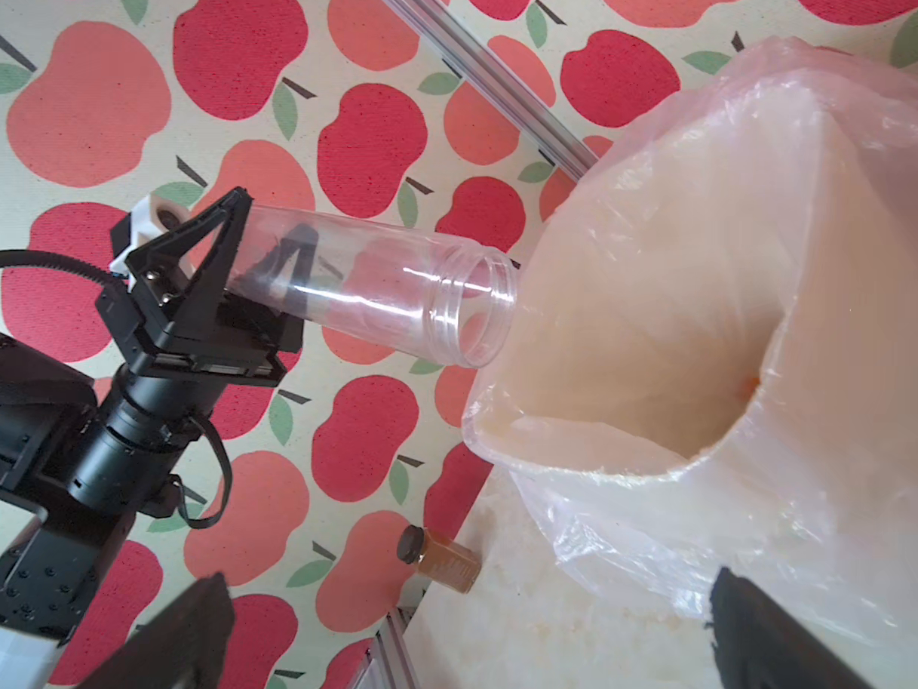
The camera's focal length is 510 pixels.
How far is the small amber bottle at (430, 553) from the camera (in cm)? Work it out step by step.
Actual span ≈ 11.7 cm
Opposite edges: (400, 538), (476, 577)
Span in pixels = √((476 − 400)² + (577 − 538)²) = 85 px
Distance = focal length × actual span ÷ span in pixels = 510 × 11.7 ÷ 85 = 70.2 cm
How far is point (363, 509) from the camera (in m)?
0.78
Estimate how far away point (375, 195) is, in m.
0.73
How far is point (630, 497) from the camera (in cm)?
20.9
